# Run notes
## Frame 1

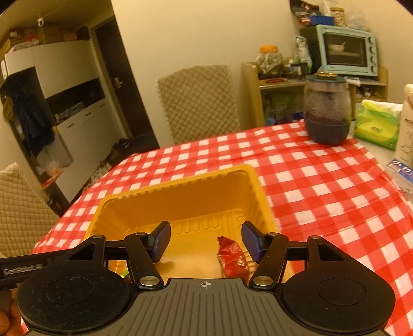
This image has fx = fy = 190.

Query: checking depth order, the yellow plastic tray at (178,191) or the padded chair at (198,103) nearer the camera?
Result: The yellow plastic tray is closest.
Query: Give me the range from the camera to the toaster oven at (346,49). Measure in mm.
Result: Close to 704 millimeters.
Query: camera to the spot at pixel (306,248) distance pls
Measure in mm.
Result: Around 79 millimeters.
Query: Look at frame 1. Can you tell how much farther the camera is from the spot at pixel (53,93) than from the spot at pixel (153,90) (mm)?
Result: 327 millimeters.
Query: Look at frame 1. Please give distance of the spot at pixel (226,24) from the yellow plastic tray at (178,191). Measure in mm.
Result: approx 1203 millimeters
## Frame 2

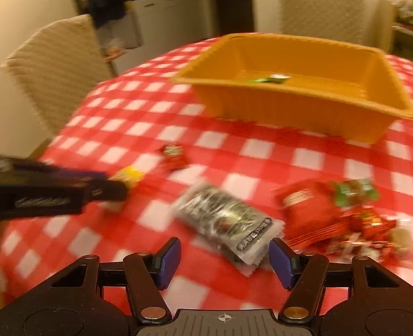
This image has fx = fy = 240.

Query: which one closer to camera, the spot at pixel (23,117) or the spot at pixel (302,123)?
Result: The spot at pixel (302,123) is closest.
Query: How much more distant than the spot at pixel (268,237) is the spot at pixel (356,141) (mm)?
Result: Estimated 86 millimeters.
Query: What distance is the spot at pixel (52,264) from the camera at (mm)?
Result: Roughly 185 millimeters.
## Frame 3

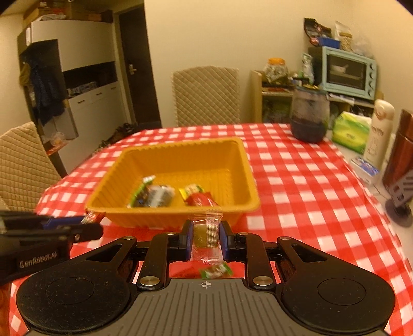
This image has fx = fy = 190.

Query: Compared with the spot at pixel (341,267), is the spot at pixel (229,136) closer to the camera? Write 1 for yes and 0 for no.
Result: 0
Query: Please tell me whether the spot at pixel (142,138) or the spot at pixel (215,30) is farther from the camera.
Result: Farther: the spot at pixel (215,30)
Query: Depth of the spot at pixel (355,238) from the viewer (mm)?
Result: Close to 238 millimeters.
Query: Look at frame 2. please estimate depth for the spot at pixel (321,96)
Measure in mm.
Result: The depth is 201 millimeters.
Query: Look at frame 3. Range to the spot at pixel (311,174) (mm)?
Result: Estimated at 390 millimeters.
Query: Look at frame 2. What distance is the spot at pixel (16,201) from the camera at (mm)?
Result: The depth is 96 millimeters.
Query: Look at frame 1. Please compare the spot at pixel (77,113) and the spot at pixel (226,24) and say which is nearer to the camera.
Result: The spot at pixel (226,24) is closest.
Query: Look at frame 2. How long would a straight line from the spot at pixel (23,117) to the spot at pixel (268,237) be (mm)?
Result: I'd say 2269 millimeters.
